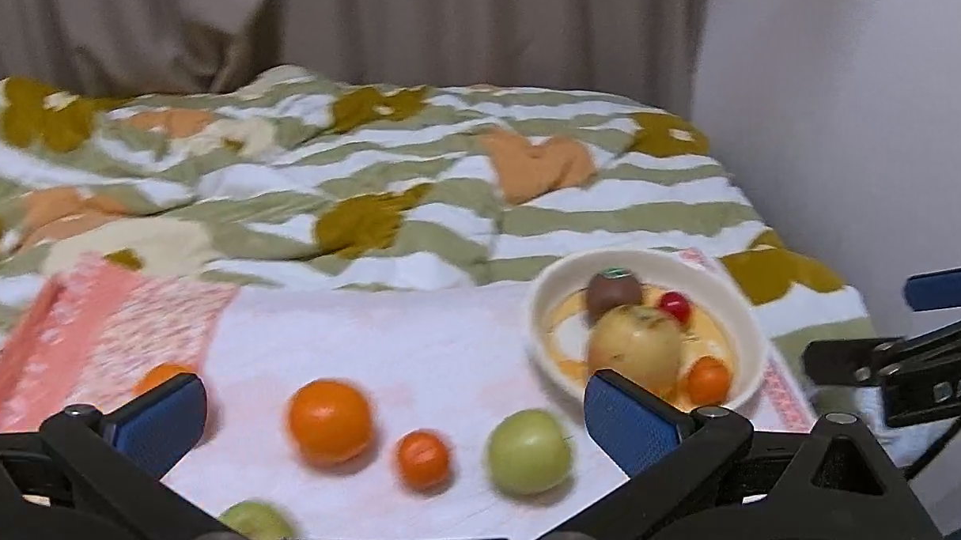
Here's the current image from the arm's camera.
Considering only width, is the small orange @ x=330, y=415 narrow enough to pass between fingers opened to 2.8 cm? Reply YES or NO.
NO
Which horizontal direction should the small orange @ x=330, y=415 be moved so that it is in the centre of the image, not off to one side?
right
